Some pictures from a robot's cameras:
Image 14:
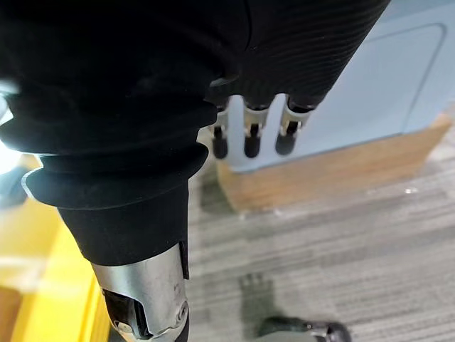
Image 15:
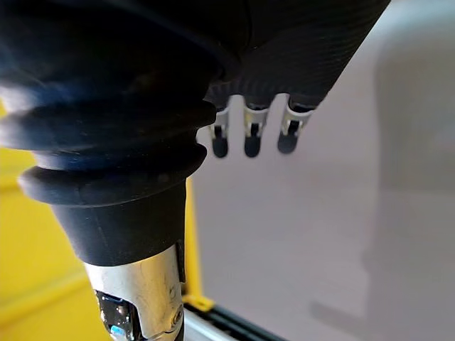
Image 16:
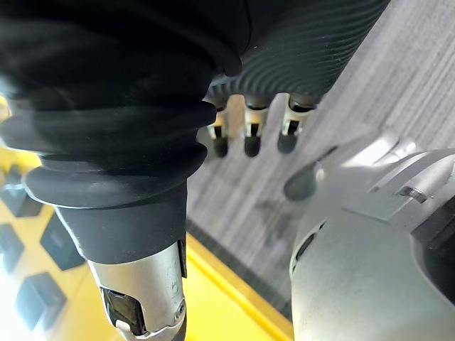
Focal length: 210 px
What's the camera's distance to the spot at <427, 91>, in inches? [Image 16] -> 19.0
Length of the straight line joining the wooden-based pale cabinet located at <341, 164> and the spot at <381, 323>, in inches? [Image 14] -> 13.5
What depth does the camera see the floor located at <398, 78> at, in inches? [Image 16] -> 19.7
